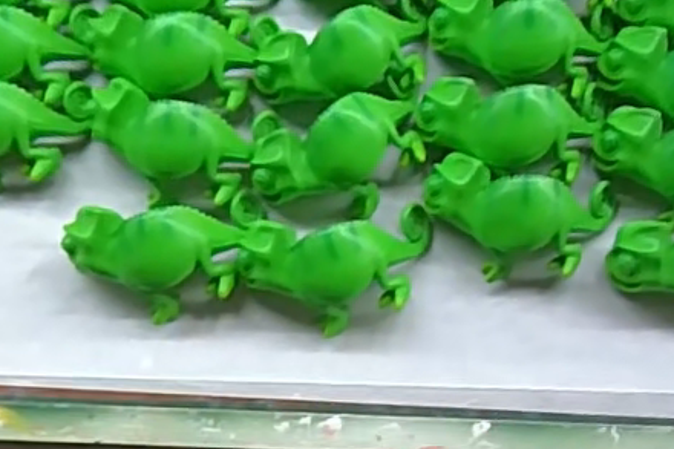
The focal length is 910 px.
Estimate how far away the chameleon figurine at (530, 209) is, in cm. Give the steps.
Opposite edges: (423, 184), (608, 226)
Physical size: about 9.6 cm
Apparent size = sqrt((608 - 423)^2 + (226 - 184)^2) = 190 px
Distance = focal length * physical size / apparent size = 910 * 9.6 / 190 = 46.0 cm
